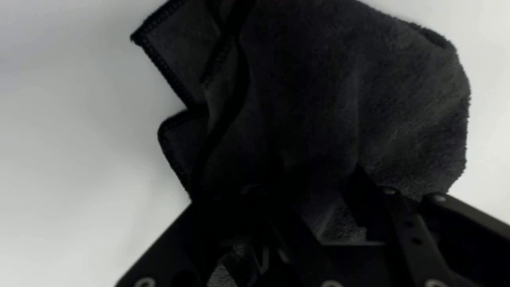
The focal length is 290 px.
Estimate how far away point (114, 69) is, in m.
0.156
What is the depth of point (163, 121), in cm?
16.3
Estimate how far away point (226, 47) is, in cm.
14.2
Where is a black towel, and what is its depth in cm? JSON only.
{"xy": [321, 86], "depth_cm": 13.6}
